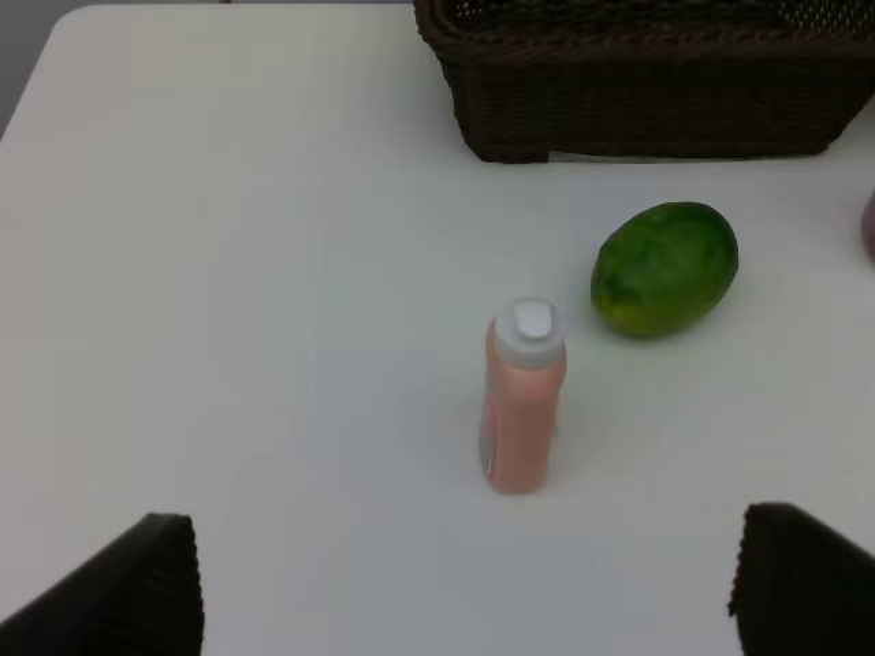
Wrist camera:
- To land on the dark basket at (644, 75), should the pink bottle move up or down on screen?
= up
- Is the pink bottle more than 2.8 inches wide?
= nope
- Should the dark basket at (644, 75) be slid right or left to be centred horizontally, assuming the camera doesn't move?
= left
